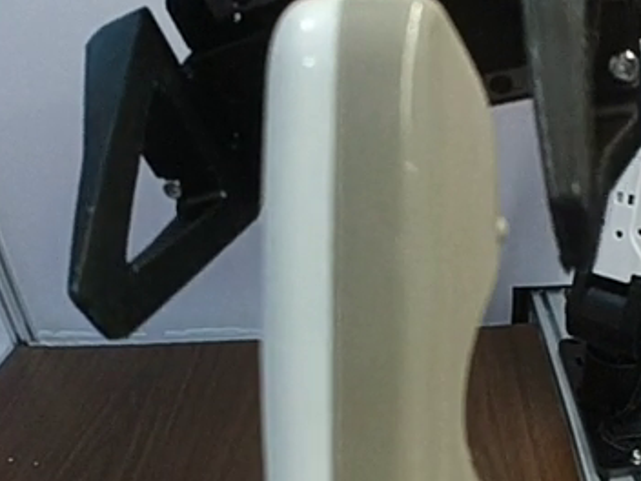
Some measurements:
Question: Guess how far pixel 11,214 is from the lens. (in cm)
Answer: 79.4

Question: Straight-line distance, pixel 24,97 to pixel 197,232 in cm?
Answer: 70.2

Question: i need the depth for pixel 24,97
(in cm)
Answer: 71.8

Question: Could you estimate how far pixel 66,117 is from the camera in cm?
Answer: 72.1

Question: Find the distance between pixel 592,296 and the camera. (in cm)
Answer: 46.2

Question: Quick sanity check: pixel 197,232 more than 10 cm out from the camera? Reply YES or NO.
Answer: YES.

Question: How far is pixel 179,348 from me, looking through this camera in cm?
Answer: 74.0

